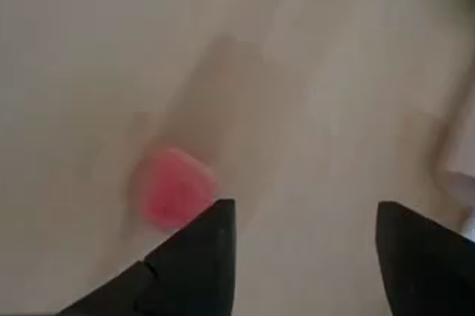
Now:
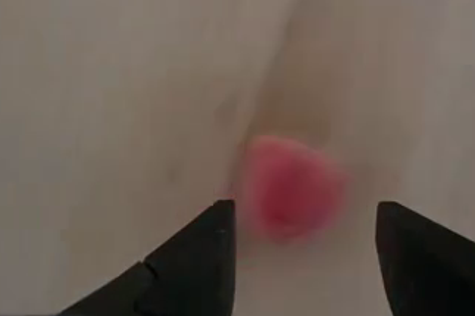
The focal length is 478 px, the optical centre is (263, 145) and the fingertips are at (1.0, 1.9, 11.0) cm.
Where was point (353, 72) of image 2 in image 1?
[242, 113]
